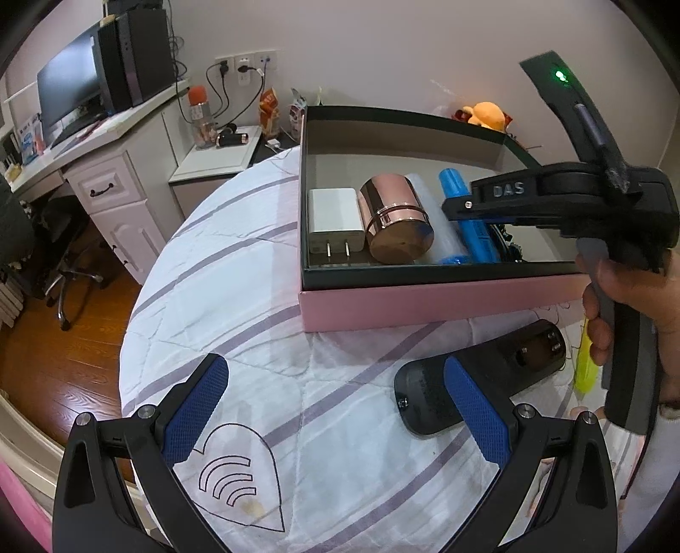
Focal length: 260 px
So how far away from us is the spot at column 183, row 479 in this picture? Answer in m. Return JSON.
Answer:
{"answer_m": 0.095}
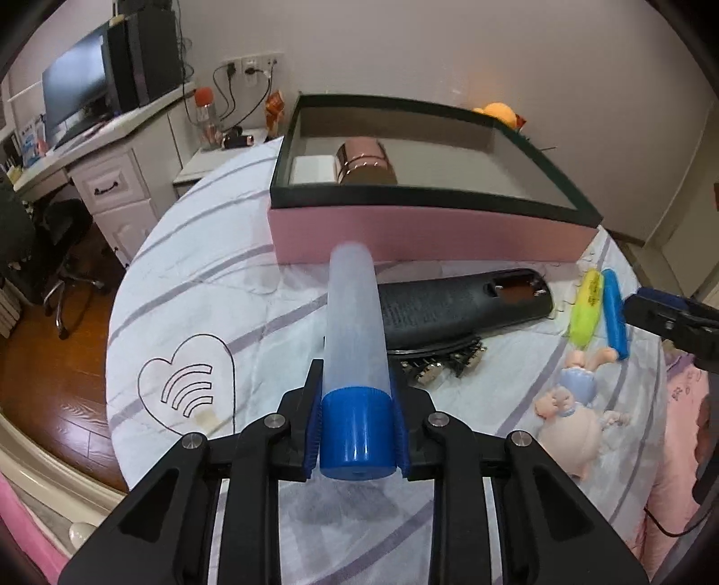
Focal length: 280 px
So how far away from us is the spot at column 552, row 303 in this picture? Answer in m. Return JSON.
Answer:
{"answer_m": 0.171}
